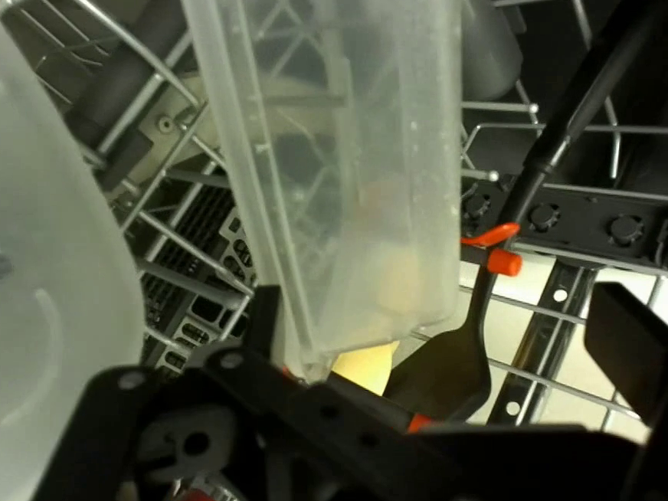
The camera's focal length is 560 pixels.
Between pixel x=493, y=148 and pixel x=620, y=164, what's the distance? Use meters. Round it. Roughly 0.08m.
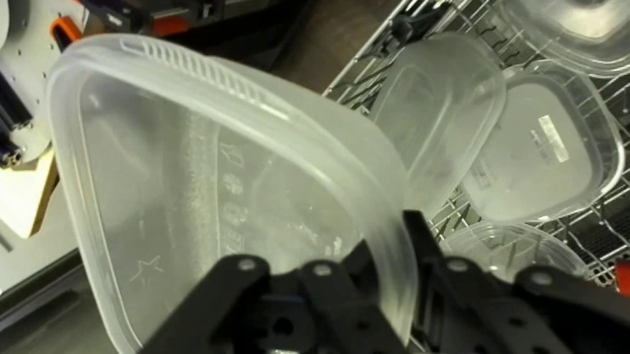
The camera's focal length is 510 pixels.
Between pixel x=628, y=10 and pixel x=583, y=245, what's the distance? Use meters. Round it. Roughly 0.28m.
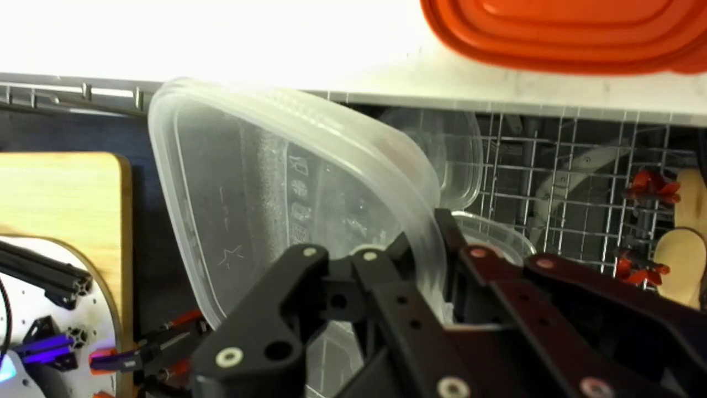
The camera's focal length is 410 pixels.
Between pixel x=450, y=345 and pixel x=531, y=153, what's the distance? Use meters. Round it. Roughly 0.55m.
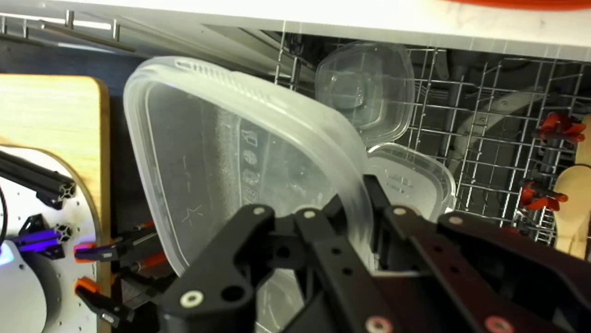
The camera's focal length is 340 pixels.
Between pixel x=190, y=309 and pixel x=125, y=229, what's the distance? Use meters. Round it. Roughly 0.61m.
